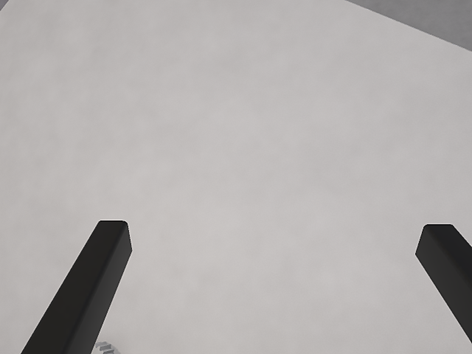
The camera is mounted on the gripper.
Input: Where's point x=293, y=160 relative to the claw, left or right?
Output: Easy: right.
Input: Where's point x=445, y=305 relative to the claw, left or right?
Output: Easy: right.
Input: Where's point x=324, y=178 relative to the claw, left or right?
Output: Easy: right.
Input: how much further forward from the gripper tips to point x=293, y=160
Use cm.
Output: 19.0 cm in the pointing direction.
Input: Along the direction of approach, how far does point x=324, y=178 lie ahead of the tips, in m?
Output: That'd be 0.172 m.
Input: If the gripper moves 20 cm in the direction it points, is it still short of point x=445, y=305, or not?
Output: No
